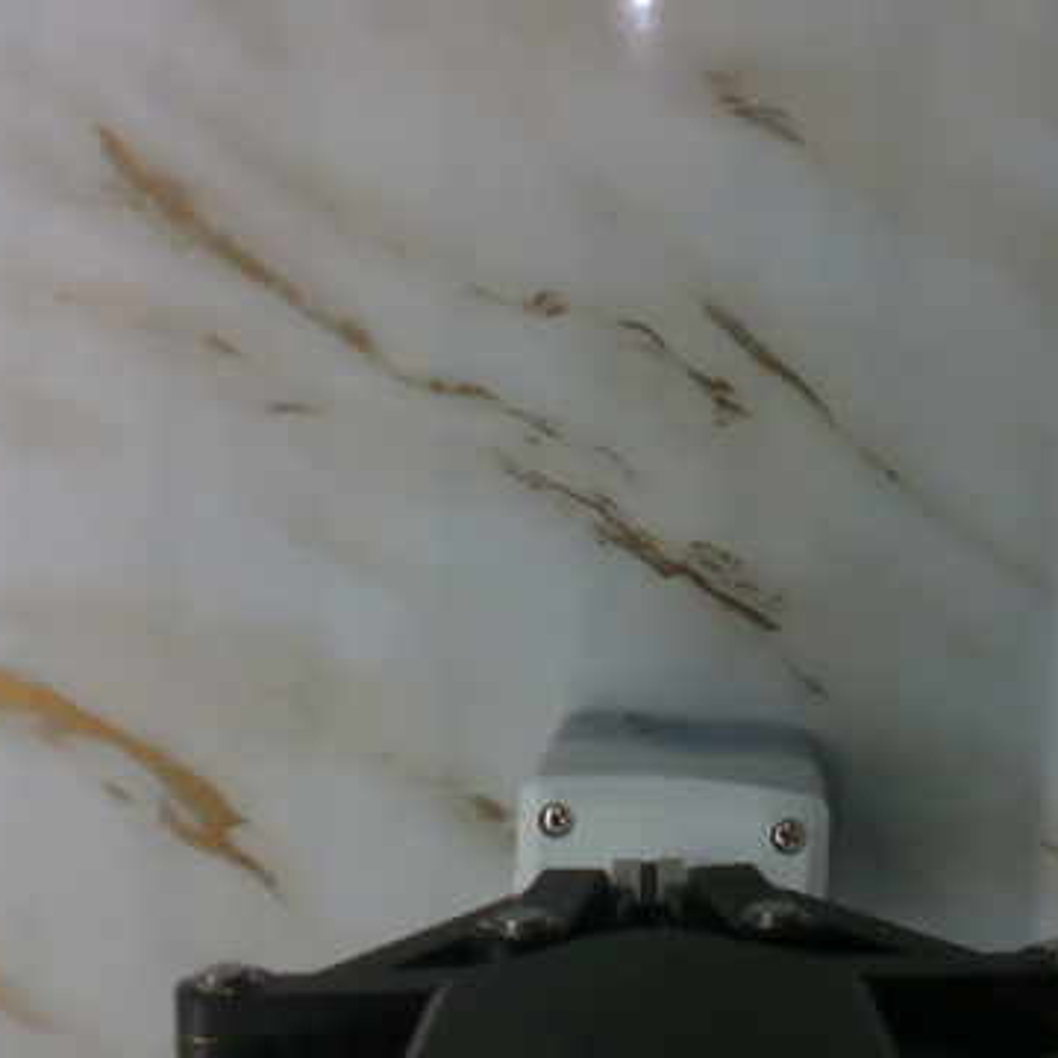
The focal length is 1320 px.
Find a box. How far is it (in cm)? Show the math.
Position in the image: (671, 794)
Edges: (520, 797), (829, 806)
Apparent size = sqrt((829 - 520)^2 + (806 - 797)^2) = 309 px
True size: about 6.6 cm
Depth = focal length * true size / apparent size = 1320 * 6.6 / 309 = 28.2 cm
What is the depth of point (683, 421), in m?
0.35
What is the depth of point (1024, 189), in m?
0.35
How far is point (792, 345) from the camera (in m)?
0.35
